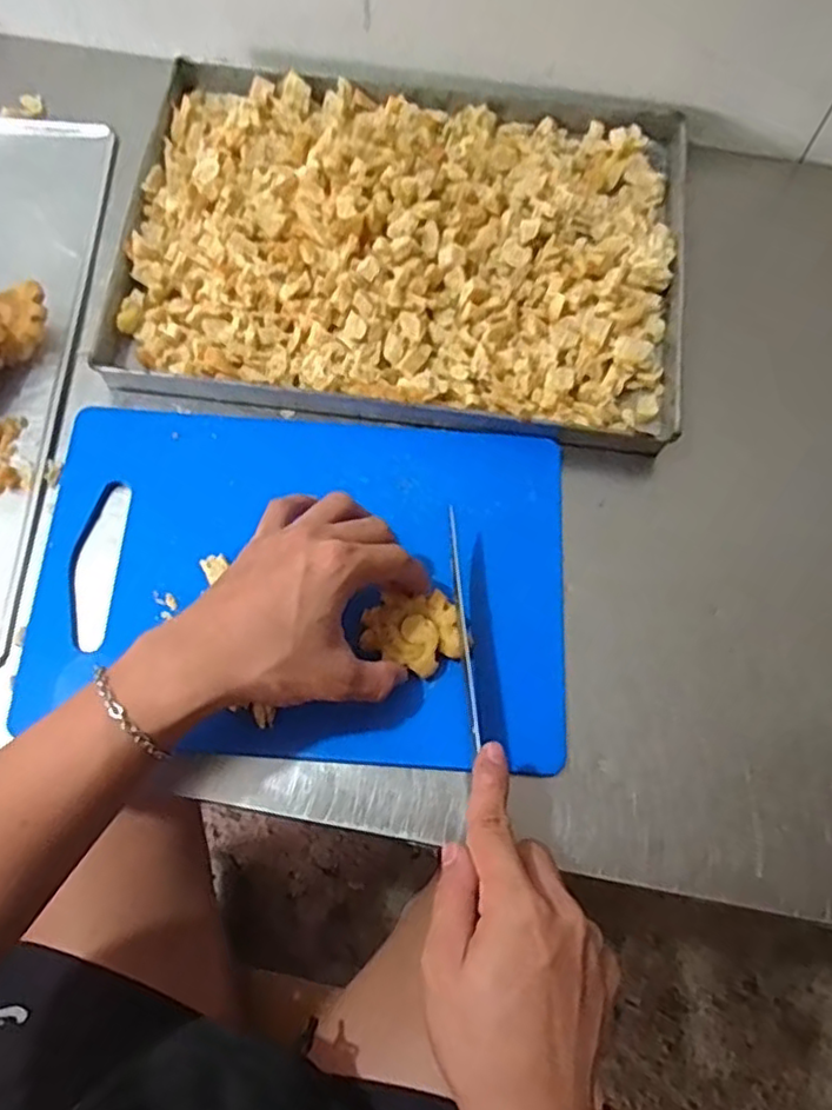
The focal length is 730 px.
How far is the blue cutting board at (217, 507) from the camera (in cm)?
48.1
